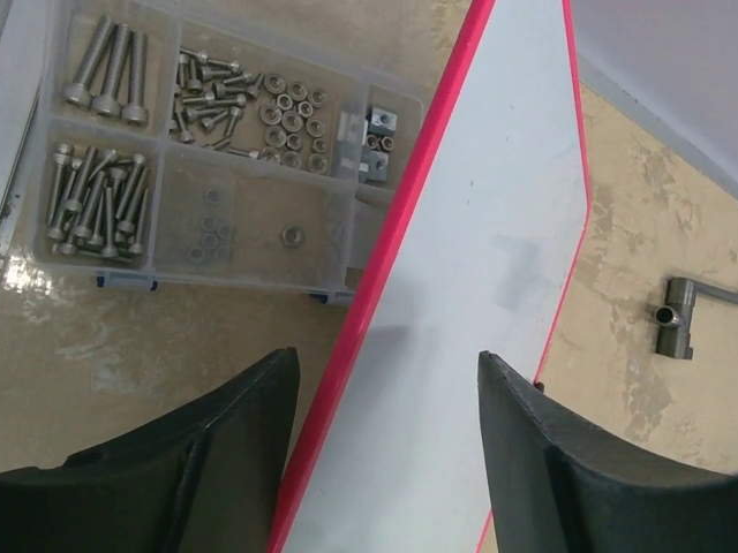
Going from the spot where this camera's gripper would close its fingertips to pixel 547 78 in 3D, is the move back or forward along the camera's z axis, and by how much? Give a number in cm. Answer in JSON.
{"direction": "forward", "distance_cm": 6.7}

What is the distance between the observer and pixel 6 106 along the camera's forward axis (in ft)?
0.833

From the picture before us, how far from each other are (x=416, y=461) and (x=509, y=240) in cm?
10.7

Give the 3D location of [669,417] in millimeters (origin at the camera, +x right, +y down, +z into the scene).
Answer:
(349, 164, 542)

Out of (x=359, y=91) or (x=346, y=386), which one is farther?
(x=359, y=91)

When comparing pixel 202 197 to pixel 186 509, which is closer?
pixel 186 509

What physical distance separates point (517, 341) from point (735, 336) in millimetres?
506

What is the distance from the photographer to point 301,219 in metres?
0.310

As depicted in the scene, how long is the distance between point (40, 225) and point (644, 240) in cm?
51.1

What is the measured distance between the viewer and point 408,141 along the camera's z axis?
34.9 centimetres

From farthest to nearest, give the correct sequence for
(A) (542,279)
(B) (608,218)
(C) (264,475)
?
(B) (608,218) → (A) (542,279) → (C) (264,475)

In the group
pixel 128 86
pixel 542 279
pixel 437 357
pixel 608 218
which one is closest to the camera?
pixel 437 357

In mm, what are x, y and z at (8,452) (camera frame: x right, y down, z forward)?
(-177, 87, 258)

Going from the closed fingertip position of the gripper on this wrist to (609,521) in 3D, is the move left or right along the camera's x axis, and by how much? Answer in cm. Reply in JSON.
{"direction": "right", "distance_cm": 2.0}

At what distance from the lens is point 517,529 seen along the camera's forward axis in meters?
0.090

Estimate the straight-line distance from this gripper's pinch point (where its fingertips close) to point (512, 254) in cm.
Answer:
11.8

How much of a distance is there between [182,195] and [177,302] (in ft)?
0.199

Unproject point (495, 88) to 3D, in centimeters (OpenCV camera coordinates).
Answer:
(4.4, -6.6, 16.9)

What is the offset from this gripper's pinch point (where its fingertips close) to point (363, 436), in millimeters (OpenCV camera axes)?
(-7, 22, 1)

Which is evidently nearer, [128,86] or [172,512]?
[172,512]

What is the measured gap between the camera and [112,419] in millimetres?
278

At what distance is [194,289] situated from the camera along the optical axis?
294 millimetres

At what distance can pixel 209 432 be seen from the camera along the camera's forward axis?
0.087 meters

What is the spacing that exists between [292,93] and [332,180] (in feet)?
0.185

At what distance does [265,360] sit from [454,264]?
7.7cm

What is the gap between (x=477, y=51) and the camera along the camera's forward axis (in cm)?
14.9

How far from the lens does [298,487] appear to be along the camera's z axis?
5.02 inches
